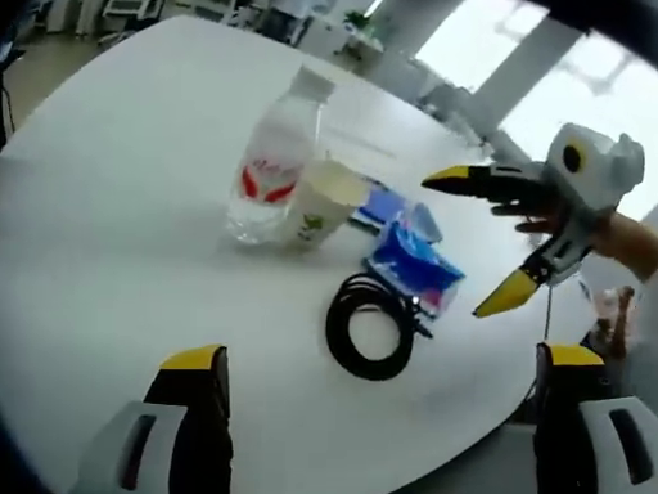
- measured depth of the spot at pixel column 441, row 18: 3.00 meters
- depth at the spot at pixel column 145, row 236: 0.22 meters
- Euclidean distance the spot at pixel column 188, row 126 to the spot at pixel column 391, row 45: 5.30 meters
- the spot at pixel column 336, row 407 to the spot at pixel column 145, row 236 dist: 0.23 meters
